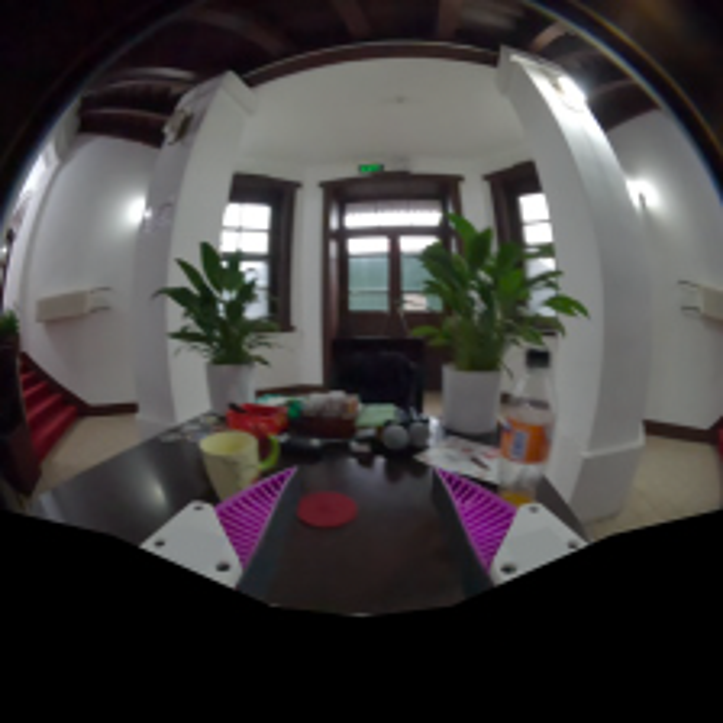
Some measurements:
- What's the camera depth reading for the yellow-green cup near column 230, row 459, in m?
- 0.35 m.
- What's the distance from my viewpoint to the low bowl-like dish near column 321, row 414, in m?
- 0.71 m.
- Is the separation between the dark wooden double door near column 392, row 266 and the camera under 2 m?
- No.
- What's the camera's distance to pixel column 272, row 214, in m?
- 3.54 m.
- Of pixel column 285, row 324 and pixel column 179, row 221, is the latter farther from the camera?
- No.
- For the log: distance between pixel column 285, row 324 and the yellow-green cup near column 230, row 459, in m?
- 3.47 m.
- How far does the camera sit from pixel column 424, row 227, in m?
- 3.59 m.
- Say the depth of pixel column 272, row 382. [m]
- 3.54 m.
